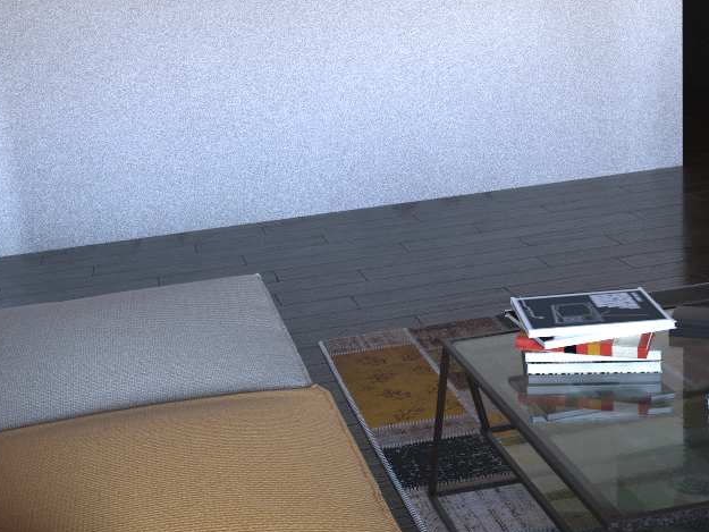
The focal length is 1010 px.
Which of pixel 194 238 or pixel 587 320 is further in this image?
pixel 194 238

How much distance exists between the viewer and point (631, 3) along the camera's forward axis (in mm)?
5101

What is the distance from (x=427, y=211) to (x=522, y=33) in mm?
1017

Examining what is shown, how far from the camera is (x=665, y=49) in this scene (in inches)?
205

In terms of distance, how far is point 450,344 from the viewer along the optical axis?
84.7 inches

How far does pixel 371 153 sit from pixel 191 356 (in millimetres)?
2876

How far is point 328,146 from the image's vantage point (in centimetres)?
495

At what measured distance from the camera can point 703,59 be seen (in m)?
7.80

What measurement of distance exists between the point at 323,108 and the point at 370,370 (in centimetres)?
213

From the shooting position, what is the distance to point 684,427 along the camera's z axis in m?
1.74

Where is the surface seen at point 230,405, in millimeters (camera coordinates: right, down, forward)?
(-243, 273, 1976)

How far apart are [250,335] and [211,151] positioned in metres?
2.55

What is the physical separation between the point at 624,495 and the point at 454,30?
146 inches

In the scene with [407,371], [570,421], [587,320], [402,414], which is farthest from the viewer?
[407,371]

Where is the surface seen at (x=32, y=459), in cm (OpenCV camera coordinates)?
(-58, 35, 179)

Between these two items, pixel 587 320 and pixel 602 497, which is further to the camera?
pixel 587 320

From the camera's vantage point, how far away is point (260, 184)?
492 cm

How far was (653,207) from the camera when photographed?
4.66 metres

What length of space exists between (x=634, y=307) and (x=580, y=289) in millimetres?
1662

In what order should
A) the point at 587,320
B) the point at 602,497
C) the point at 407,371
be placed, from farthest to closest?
the point at 407,371 > the point at 587,320 > the point at 602,497

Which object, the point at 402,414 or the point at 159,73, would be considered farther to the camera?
the point at 159,73

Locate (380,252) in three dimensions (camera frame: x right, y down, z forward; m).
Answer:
(0.11, -0.06, 4.30)

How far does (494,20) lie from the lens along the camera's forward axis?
4966 millimetres
